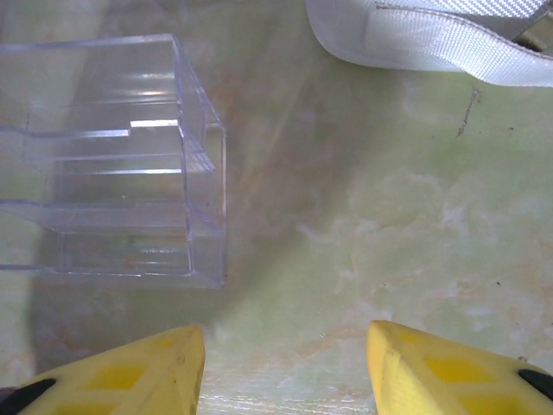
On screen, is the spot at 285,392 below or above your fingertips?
below

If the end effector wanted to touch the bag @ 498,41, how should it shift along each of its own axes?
0.078 meters to the right, 0.076 meters up, 0.067 meters forward

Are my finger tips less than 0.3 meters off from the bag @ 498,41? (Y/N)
Y

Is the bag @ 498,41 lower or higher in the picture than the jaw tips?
higher

